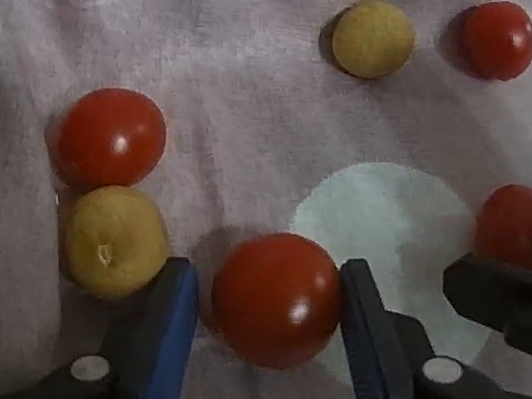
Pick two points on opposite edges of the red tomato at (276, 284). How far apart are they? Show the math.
Actual size ≈ 3.1 cm
Opposite edges: (276, 234), (276, 368)
Size in the image = 368 - 234 = 134 px
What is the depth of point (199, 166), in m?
0.140
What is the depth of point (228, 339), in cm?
10.9
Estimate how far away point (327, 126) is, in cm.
15.6
